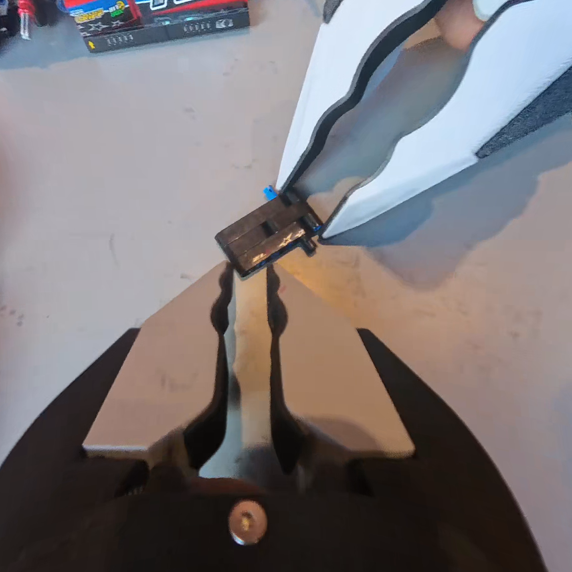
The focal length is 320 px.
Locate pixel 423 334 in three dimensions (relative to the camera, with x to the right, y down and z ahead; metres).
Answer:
(0.060, 0.022, 0.151)

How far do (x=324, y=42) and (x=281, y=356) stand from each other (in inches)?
4.59

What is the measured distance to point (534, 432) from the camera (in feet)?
0.466

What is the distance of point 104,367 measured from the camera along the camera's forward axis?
0.250 ft

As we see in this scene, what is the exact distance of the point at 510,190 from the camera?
173 millimetres

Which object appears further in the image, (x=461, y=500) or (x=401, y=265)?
(x=401, y=265)

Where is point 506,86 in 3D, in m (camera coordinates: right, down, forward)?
(0.066, -0.060, 0.109)

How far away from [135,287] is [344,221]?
103mm

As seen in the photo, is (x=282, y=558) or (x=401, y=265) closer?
(x=282, y=558)

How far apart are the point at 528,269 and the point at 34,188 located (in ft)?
0.817

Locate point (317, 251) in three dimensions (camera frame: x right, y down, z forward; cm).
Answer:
(1.4, -1.6, 15.9)

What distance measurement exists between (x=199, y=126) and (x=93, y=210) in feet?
0.238

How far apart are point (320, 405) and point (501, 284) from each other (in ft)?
0.416

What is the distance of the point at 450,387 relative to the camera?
145mm

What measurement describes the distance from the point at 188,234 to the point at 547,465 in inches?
7.17

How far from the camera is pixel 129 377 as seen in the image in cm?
7.4

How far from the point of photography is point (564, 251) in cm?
16.5

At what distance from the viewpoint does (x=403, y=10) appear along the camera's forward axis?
0.372ft

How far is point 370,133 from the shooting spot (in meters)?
0.179

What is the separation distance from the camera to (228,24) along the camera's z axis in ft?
0.617
